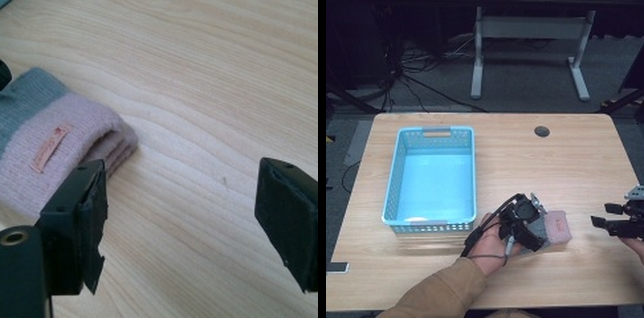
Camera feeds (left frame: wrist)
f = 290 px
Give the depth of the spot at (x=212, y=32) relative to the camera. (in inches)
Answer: Around 9.8 in
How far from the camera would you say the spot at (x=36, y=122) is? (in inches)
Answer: Around 7.0 in
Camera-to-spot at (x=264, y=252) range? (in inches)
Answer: Around 6.3 in
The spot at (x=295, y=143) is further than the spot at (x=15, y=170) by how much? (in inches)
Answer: Around 1.0 in
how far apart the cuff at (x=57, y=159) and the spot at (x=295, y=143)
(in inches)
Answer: Around 5.9 in
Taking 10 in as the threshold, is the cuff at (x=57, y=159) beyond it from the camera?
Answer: No
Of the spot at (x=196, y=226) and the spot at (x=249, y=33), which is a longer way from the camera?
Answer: The spot at (x=249, y=33)
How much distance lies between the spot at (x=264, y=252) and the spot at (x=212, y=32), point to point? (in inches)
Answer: Around 7.3 in
